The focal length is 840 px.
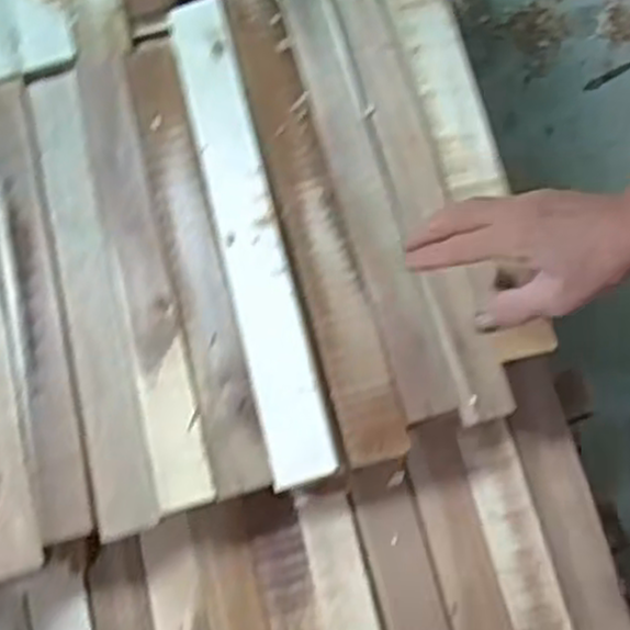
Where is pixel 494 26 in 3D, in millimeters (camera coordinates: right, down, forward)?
(341, -549, 1522)

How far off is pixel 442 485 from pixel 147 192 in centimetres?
38.0

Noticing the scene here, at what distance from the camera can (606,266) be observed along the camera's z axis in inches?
21.17

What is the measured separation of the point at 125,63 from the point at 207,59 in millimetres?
78

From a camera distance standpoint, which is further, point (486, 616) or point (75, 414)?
point (486, 616)

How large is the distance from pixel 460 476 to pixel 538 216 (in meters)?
0.322

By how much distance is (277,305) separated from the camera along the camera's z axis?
2.440 feet

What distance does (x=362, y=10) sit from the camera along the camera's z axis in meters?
0.791

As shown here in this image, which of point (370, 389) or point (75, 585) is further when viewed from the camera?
point (75, 585)

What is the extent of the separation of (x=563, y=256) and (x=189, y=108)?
41.0cm

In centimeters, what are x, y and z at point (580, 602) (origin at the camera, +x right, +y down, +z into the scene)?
(23.6, 24.9, 75.7)

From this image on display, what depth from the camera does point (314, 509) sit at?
2.543 feet

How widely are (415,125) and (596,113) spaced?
877 millimetres

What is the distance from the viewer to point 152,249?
767 millimetres

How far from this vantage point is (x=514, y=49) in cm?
151.1

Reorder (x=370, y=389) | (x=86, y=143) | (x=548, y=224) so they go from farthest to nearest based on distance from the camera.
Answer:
1. (x=86, y=143)
2. (x=370, y=389)
3. (x=548, y=224)

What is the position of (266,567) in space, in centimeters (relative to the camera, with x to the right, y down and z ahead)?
(-3.9, 22.1, 79.9)

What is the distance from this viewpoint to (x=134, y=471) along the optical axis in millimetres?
733

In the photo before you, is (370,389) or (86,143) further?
(86,143)

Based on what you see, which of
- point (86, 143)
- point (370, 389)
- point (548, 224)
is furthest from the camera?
point (86, 143)

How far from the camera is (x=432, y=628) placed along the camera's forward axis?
775 mm

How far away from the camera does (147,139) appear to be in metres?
0.787

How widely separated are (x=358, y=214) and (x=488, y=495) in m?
0.285
